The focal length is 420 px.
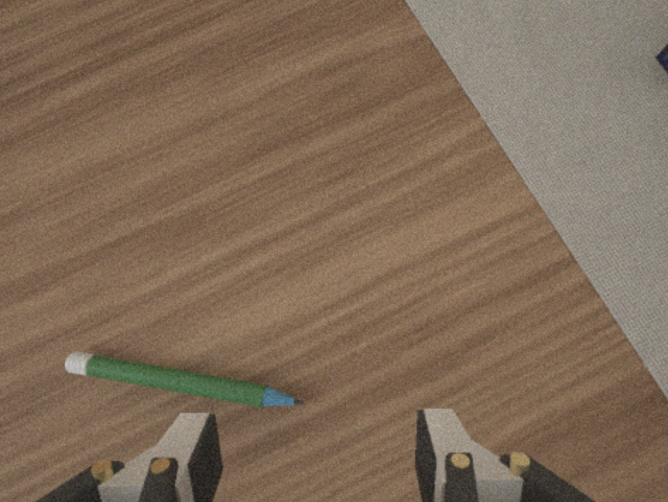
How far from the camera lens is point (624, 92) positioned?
1.188 metres

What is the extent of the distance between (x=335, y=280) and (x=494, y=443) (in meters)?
0.107

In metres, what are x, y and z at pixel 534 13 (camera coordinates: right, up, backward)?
(0.608, 0.718, -1.280)

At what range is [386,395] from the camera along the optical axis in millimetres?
202

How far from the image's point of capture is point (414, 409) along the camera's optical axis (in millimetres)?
199

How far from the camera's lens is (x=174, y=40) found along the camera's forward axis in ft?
0.873

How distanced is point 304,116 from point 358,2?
84 millimetres

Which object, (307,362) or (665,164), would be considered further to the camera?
(665,164)

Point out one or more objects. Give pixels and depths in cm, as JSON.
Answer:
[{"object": "pen", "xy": [177, 381], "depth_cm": 20.2}]

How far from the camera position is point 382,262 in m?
0.219

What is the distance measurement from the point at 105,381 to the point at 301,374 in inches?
3.93

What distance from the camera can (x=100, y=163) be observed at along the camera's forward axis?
0.814 ft

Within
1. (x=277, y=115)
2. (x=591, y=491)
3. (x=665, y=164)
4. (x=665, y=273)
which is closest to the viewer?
(x=591, y=491)

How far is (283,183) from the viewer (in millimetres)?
235

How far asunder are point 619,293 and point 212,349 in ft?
3.754

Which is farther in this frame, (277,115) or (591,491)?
(277,115)

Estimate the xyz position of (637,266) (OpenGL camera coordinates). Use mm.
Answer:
(774, -40, -1063)

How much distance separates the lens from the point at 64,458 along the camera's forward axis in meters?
0.208
